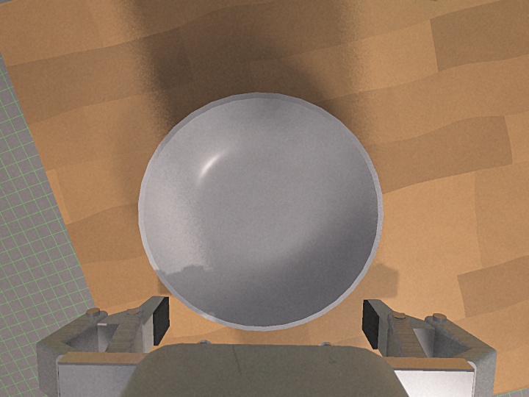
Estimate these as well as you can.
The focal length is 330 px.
Relative to the gripper, pixel (9, 376) is on the left.
The TCP reaches the bowl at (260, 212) after a tool-frame translation of 0.004 m to the left, 0.032 m up and 0.077 m forward.
The approach-axis offset between the TCP and pixel (276, 110) is 0.054 m.
The side-to-side move that centers the gripper on pixel (276, 110) is 0.006 m to the right.
